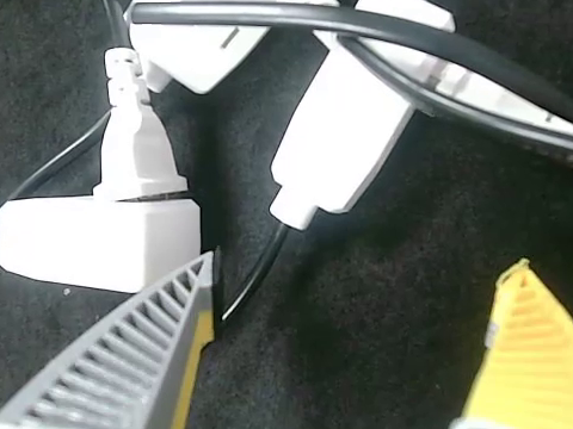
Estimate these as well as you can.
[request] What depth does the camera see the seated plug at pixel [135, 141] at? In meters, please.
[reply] The range from the camera to the seated plug at pixel [135, 141] is 0.127 m.
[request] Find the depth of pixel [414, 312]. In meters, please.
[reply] In camera coordinates, pixel [414, 312] has a depth of 0.135 m.
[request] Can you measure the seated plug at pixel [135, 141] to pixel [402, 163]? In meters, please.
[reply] distance from the seated plug at pixel [135, 141] to pixel [402, 163] is roughly 0.066 m
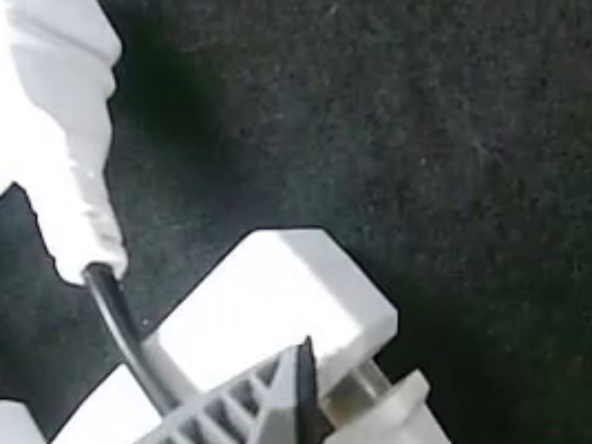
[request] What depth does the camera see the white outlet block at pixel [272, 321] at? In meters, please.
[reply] The range from the camera to the white outlet block at pixel [272, 321] is 0.130 m.
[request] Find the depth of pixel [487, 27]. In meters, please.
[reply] In camera coordinates, pixel [487, 27] has a depth of 0.152 m.
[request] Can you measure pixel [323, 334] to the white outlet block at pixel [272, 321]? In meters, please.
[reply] distance from pixel [323, 334] to the white outlet block at pixel [272, 321] is roughly 0.007 m
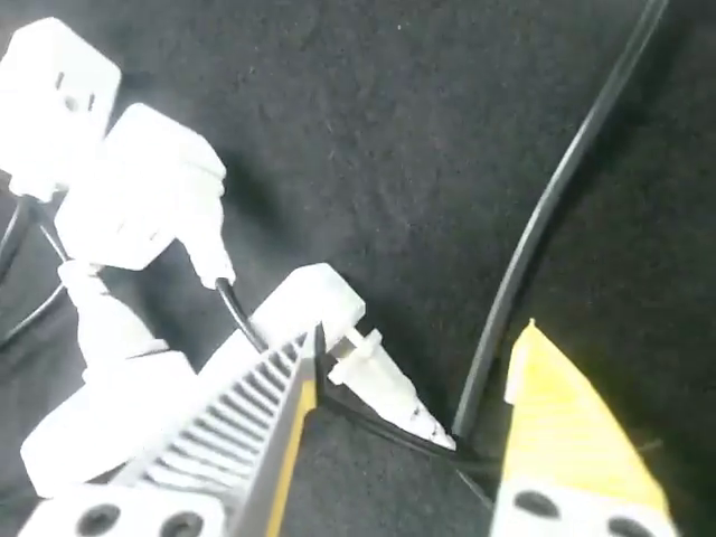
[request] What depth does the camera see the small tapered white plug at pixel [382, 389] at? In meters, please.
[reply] The range from the camera to the small tapered white plug at pixel [382, 389] is 0.138 m.
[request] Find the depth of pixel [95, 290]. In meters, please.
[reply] In camera coordinates, pixel [95, 290] has a depth of 0.154 m.
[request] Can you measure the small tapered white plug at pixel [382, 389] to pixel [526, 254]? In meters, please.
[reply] distance from the small tapered white plug at pixel [382, 389] to pixel [526, 254] is roughly 0.056 m
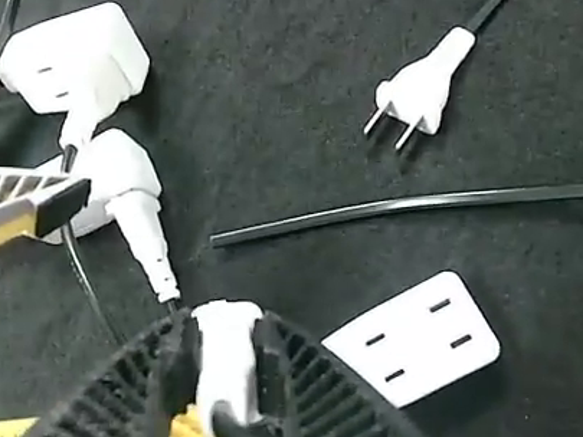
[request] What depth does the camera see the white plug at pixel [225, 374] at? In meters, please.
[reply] The range from the camera to the white plug at pixel [225, 374] is 0.119 m.
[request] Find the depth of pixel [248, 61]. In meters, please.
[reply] In camera coordinates, pixel [248, 61] has a depth of 0.253 m.
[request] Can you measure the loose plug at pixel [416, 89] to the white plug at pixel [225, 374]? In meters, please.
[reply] distance from the loose plug at pixel [416, 89] to the white plug at pixel [225, 374] is roughly 0.138 m
